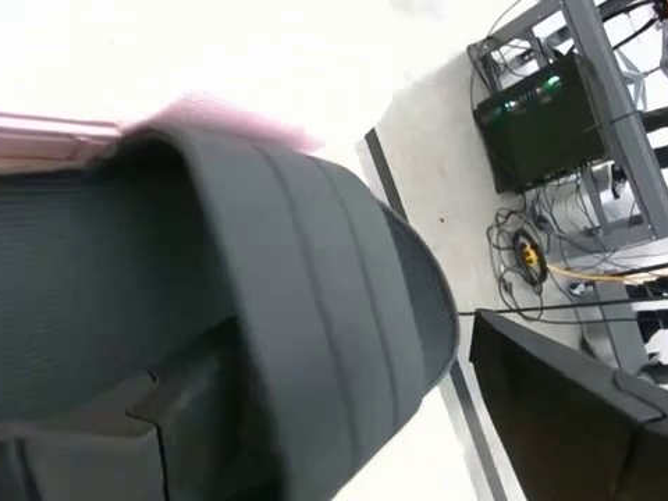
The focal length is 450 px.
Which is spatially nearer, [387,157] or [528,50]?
[387,157]

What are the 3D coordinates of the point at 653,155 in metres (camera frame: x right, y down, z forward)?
(1.395, -0.417, 2.012)

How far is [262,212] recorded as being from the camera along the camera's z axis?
93mm

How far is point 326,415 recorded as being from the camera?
9.0cm

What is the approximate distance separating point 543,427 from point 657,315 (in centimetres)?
318.2

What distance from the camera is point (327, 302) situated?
0.321ft

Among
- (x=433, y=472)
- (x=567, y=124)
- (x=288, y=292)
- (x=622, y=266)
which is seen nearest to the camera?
(x=288, y=292)

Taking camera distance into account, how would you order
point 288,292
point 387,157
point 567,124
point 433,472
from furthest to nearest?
point 567,124
point 387,157
point 433,472
point 288,292

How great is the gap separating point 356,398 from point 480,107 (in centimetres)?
235.1

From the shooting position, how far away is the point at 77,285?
8.8cm

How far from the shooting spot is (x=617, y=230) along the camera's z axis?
7.266 ft

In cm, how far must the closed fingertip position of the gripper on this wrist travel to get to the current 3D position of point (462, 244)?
188.1

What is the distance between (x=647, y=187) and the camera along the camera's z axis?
6.627ft

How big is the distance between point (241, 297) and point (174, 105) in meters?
0.06

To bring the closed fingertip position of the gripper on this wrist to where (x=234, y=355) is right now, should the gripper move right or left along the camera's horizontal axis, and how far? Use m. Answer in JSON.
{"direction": "left", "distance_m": 0.025}

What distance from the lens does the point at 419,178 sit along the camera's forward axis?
6.001 feet

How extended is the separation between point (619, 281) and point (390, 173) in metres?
1.52

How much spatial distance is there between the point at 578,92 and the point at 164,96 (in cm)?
221.3

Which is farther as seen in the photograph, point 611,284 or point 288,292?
point 611,284

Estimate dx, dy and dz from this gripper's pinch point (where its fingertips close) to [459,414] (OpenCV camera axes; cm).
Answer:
(44.8, 57.3, 153.1)

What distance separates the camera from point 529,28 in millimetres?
2302

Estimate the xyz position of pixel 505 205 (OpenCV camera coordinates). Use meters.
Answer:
(0.835, -0.220, 2.227)

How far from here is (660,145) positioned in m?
2.06

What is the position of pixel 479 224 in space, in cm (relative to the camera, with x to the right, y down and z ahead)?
(64.4, -11.4, 202.9)

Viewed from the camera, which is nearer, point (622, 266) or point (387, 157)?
point (387, 157)

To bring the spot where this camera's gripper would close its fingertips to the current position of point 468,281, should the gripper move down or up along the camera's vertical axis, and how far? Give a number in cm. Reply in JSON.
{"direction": "down", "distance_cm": 11.0}
